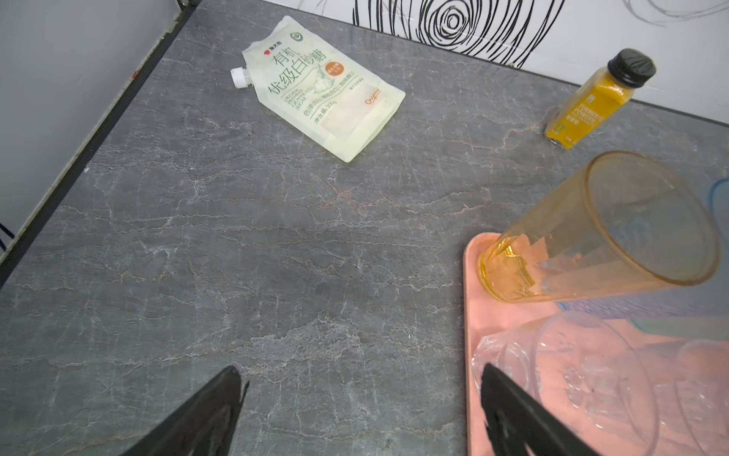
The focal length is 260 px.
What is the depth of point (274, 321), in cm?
23.3
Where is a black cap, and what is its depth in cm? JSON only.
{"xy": [631, 67], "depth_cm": 27.4}
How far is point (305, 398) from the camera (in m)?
0.215
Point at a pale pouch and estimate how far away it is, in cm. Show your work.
Position in the image: (310, 83)
Edge pixels: (253, 42), (380, 130)
Apparent span = √((380 - 253)² + (130 - 42)²) = 155 px
True span ≈ 20.6 cm
Depth = focal length · true span / apparent span = 260 · 20.6 / 155 = 34.6 cm
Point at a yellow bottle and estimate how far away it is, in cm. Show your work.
Position in the image: (603, 94)
Edge pixels: (584, 84), (613, 113)
Apparent span = √((613 - 584)² + (113 - 84)²) = 41 px
True span ≈ 4.7 cm
Depth = focal length · true span / apparent span = 260 · 4.7 / 41 = 29.8 cm
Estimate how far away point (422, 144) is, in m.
0.334
